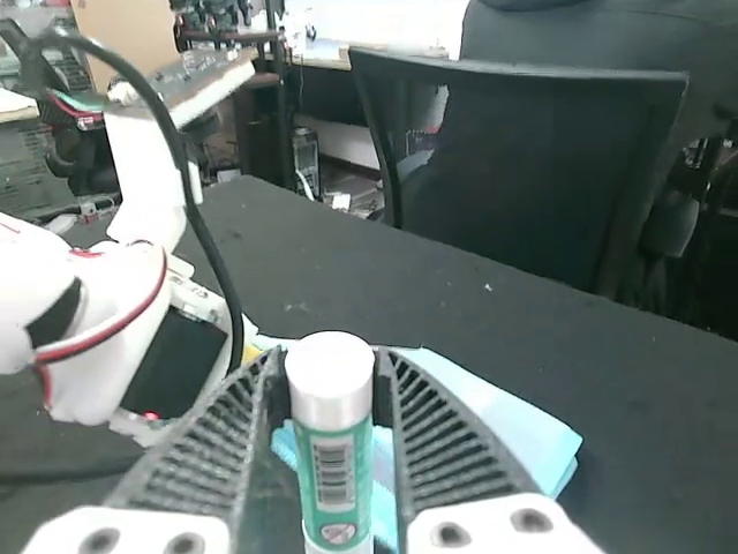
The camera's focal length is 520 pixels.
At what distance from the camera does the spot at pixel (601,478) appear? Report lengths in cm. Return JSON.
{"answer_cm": 30}
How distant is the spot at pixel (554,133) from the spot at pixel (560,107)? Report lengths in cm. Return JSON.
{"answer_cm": 3}
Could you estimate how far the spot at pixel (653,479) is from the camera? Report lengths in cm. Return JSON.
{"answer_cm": 30}
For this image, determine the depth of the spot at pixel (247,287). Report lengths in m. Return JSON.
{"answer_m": 0.49}
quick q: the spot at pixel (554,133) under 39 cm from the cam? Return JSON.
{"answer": false}
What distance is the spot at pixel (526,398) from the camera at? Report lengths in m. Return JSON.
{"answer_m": 0.35}
